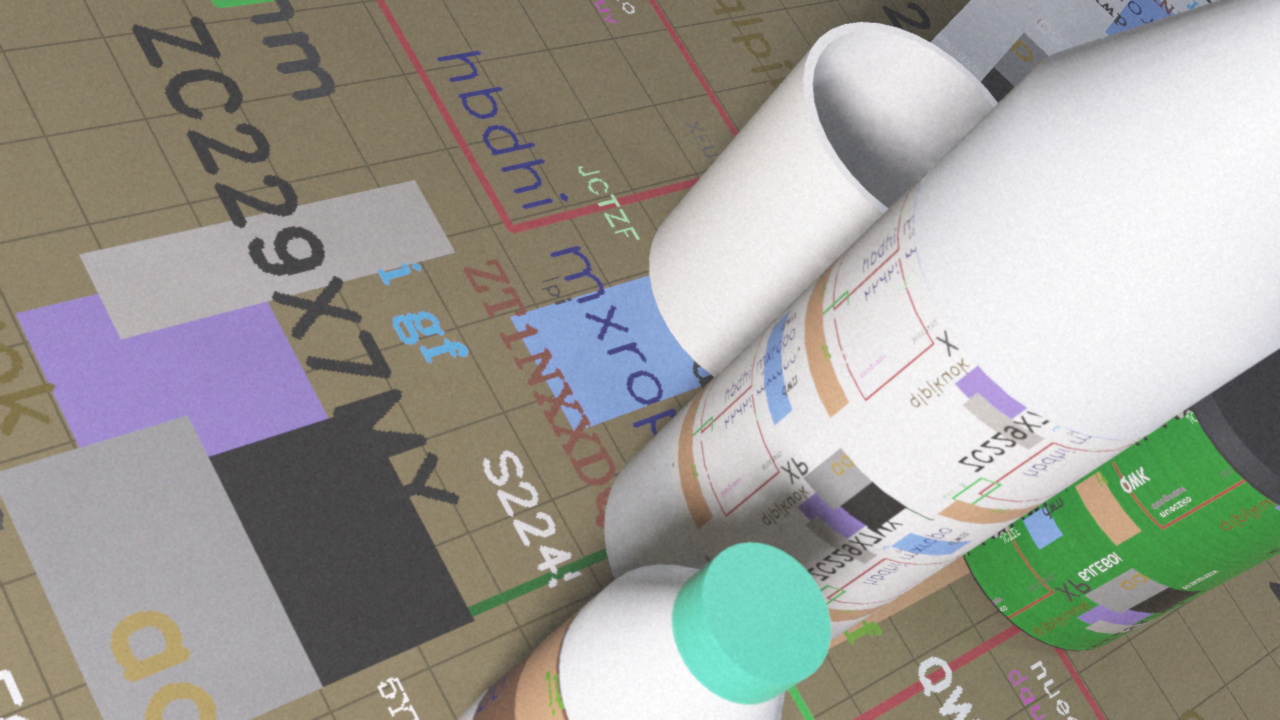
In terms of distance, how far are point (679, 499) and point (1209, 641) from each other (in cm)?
23.2

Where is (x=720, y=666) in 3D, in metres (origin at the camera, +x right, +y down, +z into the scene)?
(0.016, 0.060, 0.317)

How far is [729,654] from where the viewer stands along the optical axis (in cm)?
31.5

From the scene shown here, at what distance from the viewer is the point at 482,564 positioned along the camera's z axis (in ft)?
1.417

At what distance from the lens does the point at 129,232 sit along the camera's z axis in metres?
0.432

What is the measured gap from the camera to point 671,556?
0.426 meters

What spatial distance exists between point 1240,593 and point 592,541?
0.255m

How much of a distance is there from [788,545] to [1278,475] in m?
0.138

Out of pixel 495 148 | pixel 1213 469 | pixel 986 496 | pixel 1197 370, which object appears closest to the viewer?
pixel 1197 370

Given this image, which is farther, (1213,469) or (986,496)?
(1213,469)

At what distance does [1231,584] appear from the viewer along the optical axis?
22.42 inches

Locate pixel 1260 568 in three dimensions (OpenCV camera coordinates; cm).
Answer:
(22.3, 7.5, 58.1)

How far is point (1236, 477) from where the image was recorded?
1.414ft

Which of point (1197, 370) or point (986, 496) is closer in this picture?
point (1197, 370)

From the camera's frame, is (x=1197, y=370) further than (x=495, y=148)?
No

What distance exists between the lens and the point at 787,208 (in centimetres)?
45.3

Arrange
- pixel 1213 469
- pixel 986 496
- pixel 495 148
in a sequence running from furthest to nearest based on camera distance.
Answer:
1. pixel 495 148
2. pixel 1213 469
3. pixel 986 496

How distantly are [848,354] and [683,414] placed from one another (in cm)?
8.3

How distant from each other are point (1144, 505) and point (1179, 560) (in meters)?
0.021

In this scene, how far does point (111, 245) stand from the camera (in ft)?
1.402

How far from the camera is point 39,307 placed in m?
0.409

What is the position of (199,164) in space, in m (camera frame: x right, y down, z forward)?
(-0.123, -0.055, 0.453)

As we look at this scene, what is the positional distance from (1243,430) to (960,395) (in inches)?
5.18
